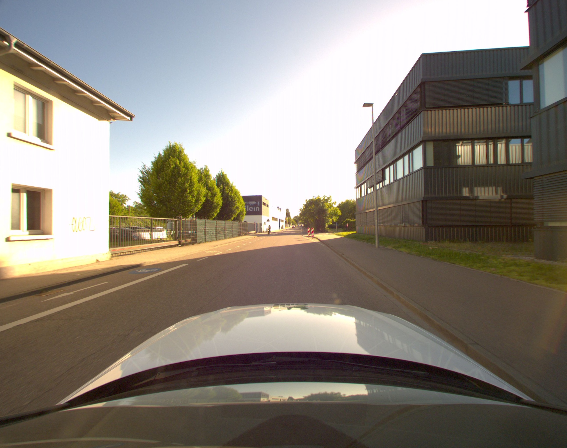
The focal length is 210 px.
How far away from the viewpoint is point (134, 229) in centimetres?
1149

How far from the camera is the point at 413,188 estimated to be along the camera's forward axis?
1401 centimetres

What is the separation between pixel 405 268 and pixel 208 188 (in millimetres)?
18897

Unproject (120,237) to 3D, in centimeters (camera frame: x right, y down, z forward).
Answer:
(-835, 72, 1059)

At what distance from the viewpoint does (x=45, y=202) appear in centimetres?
730

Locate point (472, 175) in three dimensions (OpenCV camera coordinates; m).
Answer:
(10.91, -2.72, 12.52)

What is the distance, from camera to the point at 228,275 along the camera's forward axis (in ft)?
21.7

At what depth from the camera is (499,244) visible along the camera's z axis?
10.8 m

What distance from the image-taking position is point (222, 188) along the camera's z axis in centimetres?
2574

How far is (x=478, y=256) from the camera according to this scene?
24.6 ft

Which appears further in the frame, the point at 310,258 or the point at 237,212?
the point at 237,212

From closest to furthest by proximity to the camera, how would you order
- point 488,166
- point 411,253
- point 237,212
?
point 411,253 → point 488,166 → point 237,212

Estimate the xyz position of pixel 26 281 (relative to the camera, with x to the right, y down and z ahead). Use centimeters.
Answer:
(-751, 166, 610)

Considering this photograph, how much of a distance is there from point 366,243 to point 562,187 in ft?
33.5

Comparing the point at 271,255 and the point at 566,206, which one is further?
the point at 271,255

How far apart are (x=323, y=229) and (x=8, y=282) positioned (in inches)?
1696

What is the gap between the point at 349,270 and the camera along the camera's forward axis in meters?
7.15

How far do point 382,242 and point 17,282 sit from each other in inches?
649

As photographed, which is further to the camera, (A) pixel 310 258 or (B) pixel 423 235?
(B) pixel 423 235

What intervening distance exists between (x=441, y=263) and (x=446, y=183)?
25.2 feet

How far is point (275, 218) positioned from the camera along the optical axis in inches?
2868

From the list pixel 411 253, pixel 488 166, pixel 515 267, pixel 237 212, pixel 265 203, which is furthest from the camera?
pixel 265 203

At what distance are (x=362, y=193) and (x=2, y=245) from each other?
2711 cm
